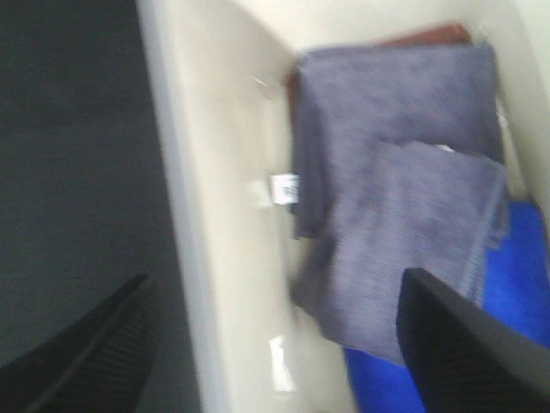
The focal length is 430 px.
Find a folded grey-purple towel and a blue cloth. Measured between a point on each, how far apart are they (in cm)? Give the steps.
Folded grey-purple towel: at (404, 216), depth ≈ 36.0 cm
Blue cloth: at (516, 285), depth ≈ 35.4 cm
Difference across the image ≈ 10.5 cm
Depth difference = 36.0 − 35.4 = 0.6 cm
Distance = √(difference across the image² + depth difference²) = √(10.5² + 0.6²) = 10.5 cm
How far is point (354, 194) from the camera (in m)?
0.375
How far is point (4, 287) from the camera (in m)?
0.445
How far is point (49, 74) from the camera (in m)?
0.475
